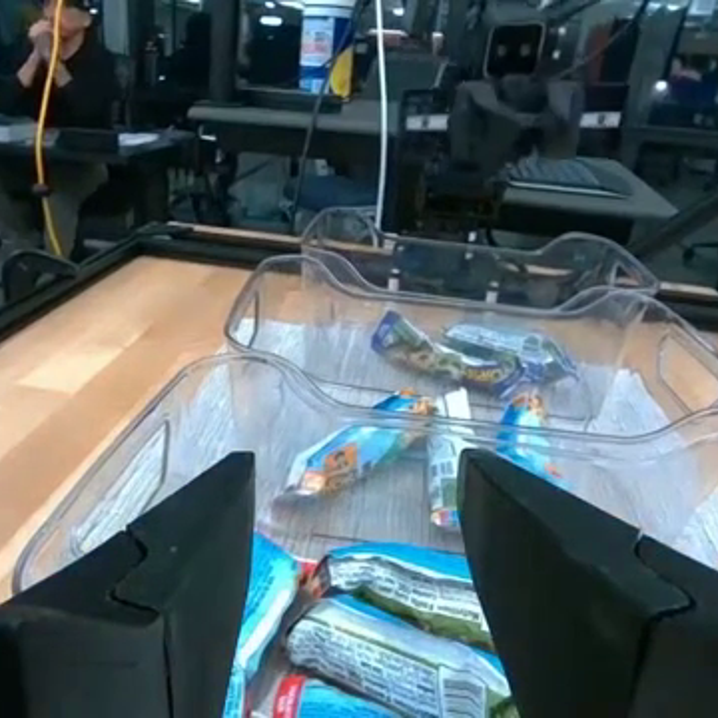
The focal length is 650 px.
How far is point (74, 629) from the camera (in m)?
0.039
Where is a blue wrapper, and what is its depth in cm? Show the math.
Position in the image: (403, 346)
Edge pixels: (375, 329), (517, 382)
Apparent span = √((517 − 375)² + (382 − 329)²) = 152 px
Actual span ≈ 12.4 cm
Depth = focal length × actual span / apparent span = 650 × 12.4 / 152 = 53.0 cm
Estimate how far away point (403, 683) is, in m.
0.246
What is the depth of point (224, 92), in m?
1.150
